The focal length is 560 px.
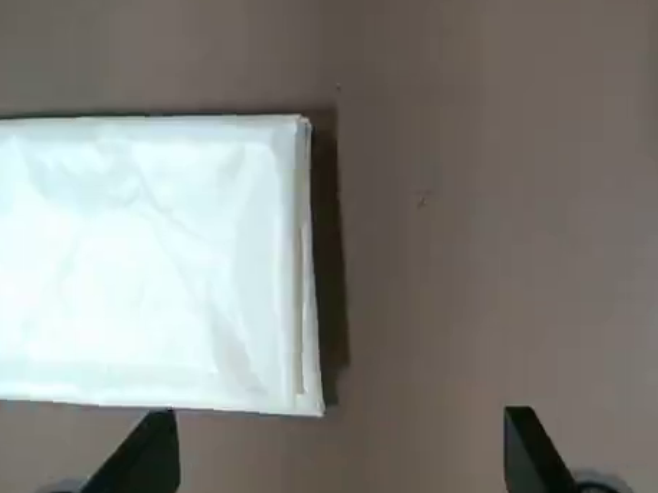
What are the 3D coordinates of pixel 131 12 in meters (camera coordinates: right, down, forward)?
(-0.144, -0.172, 0.409)

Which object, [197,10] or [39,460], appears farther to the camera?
[39,460]

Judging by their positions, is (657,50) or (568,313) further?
(568,313)

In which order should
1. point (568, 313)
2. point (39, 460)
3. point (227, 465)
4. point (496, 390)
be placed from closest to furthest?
point (568, 313)
point (496, 390)
point (227, 465)
point (39, 460)

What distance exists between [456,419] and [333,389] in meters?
0.101

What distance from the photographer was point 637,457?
41.4cm

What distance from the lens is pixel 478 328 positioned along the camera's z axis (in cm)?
41.5

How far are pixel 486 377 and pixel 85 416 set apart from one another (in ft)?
1.161

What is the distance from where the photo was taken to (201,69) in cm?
41.0

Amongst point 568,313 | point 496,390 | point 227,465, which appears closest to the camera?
point 568,313

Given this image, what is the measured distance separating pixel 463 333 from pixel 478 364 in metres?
0.028

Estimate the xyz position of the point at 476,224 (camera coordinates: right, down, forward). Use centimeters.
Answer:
(10.7, -1.6, 39.4)

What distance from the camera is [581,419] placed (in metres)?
0.416

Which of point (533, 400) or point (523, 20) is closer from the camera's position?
point (523, 20)

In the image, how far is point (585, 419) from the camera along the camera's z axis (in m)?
0.415

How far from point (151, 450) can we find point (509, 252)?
0.315m

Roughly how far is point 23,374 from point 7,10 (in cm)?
30.0

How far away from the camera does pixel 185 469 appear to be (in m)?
0.510

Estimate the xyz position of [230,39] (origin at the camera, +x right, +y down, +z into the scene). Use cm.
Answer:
(-7.1, -15.0, 39.9)

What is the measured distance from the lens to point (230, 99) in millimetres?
412

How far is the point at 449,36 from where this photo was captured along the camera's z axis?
1.194 feet

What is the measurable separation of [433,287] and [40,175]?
318mm

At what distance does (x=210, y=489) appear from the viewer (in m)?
0.510
